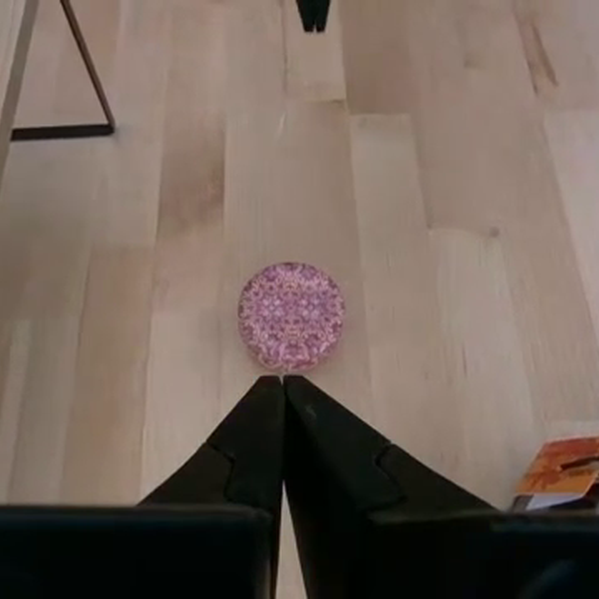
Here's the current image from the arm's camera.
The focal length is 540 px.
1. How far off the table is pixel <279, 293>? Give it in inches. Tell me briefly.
It's 1.4 inches up.
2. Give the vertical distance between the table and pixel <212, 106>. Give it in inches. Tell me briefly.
It's 0.0 inches up.
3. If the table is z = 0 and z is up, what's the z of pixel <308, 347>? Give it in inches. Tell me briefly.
It's 1.5 inches up.
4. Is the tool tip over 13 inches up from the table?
no
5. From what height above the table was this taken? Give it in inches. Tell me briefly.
The camera is at 13.1 inches.
